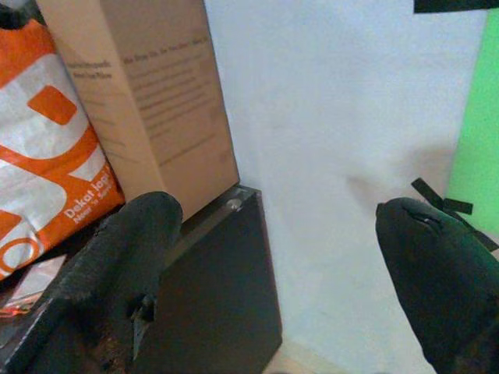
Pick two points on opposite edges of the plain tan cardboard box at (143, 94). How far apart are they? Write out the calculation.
Actual size ~ 22.5 cm
Edge pixels: (90, 118), (215, 63)
Size in the image = sqrt((215 - 90)**2 + (118 - 63)**2) = 137 px
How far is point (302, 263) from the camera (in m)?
0.662
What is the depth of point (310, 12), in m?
0.394
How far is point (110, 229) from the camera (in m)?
0.073
